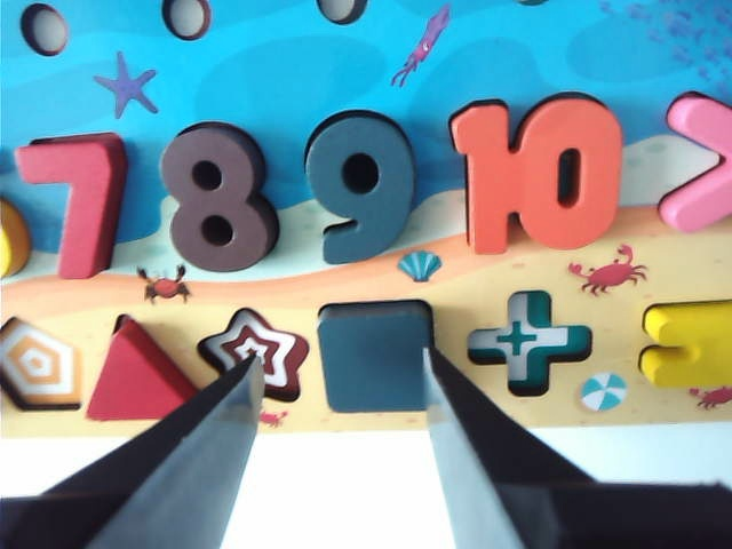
- What's the distance to pixel (693, 252) from the camera position?
- About 15.1 cm.
- How far is the cube near (375, 356) from where the picture was taken?
- About 16.0 cm.
- distance from pixel (478, 372) to pixel (626, 170)?
- About 7.4 cm.
- Work out how far pixel (626, 434) is from the cube near (375, 356).
- About 9.0 cm.
- Distance of pixel (432, 160) relative to pixel (693, 252)?
- About 8.0 cm.
- I want to know how far pixel (585, 339) is from the camera.
- About 16.3 cm.
- I want the one farther from the camera, pixel (570, 479) or pixel (432, 160).
- Pixel (432, 160).
- Tell me if pixel (626, 170) is beyond 7.2 cm from the camera.
- Yes.
